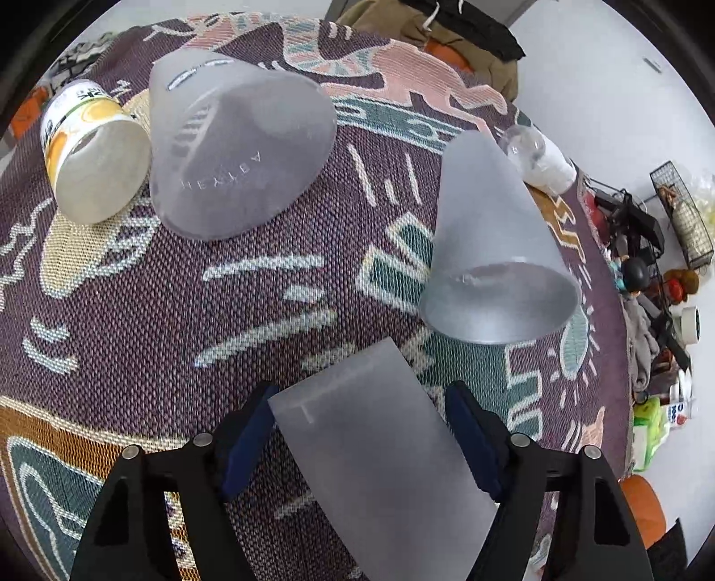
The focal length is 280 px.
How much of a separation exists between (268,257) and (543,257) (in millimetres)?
129

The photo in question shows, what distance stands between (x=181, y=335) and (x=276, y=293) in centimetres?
5.2

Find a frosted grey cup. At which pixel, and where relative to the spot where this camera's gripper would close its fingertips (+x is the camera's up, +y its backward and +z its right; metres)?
[380, 452], offset (-0.022, 0.031, 0.008)

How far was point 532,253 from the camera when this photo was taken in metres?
0.09

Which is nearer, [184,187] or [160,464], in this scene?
[160,464]

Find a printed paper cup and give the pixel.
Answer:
(90, 151)

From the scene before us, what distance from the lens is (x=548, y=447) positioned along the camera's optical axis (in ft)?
0.57

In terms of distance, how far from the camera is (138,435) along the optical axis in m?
0.09

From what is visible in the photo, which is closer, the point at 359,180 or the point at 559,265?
the point at 559,265

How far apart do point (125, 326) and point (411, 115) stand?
0.29m

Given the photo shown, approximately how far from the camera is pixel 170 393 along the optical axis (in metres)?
0.10

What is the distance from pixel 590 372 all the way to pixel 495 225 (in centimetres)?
25.0

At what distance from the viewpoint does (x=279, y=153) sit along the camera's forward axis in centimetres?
10.3

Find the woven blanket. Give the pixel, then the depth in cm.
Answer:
[223,313], 11.9 cm

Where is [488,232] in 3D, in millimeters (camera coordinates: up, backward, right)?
(34, -108, 56)

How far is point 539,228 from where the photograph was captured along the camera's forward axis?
10.7 centimetres

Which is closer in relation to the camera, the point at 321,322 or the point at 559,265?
the point at 559,265

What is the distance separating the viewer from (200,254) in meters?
0.12

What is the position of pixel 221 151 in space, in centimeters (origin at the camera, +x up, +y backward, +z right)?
(6.0, -8.2, -5.2)

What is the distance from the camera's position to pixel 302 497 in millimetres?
109
